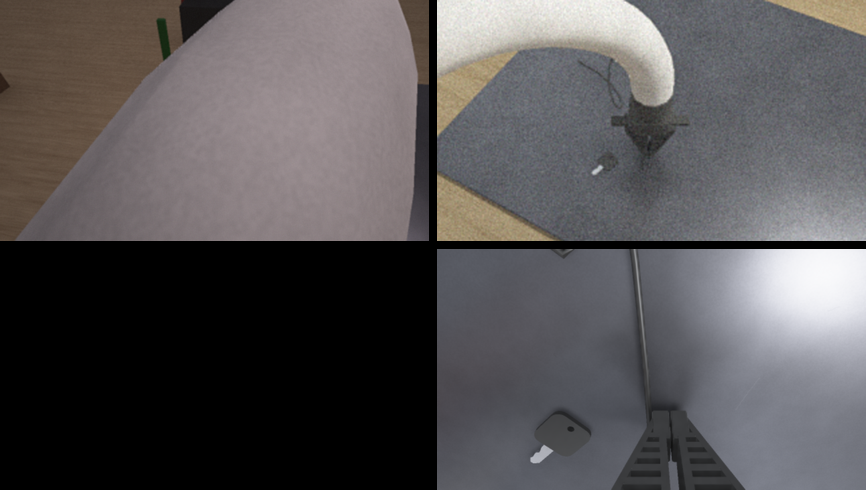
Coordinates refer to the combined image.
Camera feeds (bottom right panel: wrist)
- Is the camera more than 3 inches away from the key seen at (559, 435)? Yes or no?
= Yes.
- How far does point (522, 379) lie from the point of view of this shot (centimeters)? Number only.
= 14.3
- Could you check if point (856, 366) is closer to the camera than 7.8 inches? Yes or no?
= Yes.
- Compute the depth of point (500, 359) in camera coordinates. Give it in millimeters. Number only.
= 137
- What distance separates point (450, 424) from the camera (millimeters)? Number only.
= 157
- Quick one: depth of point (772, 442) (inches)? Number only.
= 6.4
